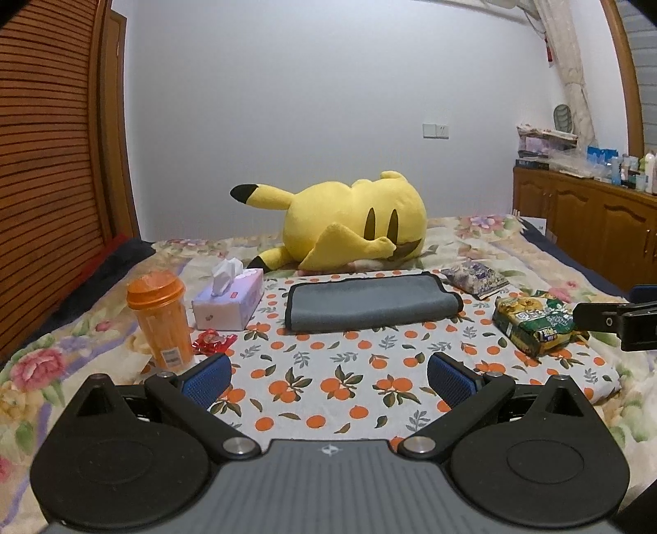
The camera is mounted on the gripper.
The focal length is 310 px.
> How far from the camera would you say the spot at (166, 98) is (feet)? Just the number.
4.7
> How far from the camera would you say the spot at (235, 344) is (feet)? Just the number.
1.5
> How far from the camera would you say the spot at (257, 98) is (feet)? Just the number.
4.9
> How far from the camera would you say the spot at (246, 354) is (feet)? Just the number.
1.4
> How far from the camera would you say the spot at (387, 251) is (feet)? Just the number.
2.4
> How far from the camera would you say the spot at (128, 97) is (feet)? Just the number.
4.6
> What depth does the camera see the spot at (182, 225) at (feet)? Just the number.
5.8
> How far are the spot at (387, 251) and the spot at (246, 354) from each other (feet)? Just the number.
1.4
